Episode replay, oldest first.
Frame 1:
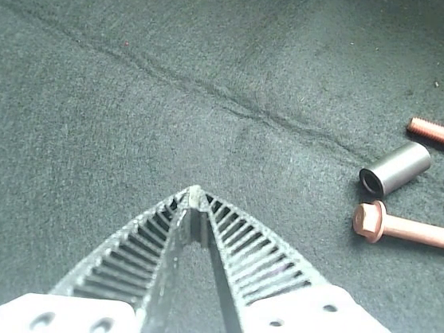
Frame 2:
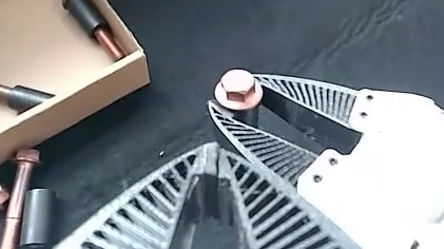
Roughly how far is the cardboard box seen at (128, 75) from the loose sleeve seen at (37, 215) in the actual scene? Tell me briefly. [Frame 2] Best guess: 112 mm.
